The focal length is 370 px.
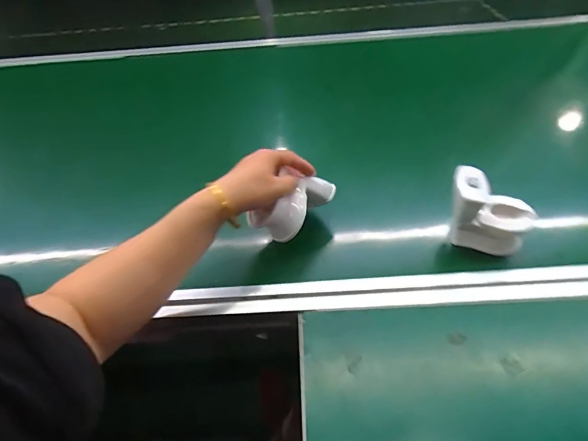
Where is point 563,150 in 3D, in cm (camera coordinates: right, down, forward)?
(110.3, -28.4, 151.1)

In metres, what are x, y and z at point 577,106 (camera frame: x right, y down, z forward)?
(1.054, -0.424, 1.377)

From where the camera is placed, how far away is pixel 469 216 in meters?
0.459

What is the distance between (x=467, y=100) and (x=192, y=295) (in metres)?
1.179

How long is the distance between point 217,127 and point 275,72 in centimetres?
26.3

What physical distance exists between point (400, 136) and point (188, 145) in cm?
79.2

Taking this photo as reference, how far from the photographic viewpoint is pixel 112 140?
1392 mm

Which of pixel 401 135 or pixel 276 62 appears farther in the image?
pixel 401 135

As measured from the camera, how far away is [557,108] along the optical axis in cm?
139.7

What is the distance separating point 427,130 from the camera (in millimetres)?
1365

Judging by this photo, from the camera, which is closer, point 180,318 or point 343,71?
point 180,318

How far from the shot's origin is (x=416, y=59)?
1160 mm

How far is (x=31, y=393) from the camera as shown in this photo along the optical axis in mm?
207

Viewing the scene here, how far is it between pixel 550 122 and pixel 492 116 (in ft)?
1.062

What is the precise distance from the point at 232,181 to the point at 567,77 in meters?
1.206

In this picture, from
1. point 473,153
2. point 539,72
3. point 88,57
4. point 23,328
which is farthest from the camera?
point 473,153

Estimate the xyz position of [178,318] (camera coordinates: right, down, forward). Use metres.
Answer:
(-0.141, 0.120, 0.451)

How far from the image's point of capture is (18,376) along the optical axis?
20.5 cm

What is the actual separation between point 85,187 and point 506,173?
6.218ft

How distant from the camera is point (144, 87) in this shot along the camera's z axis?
112.4 centimetres

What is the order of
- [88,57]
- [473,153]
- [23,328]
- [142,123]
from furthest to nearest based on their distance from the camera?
[473,153], [142,123], [88,57], [23,328]

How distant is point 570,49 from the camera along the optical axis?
1.043 m
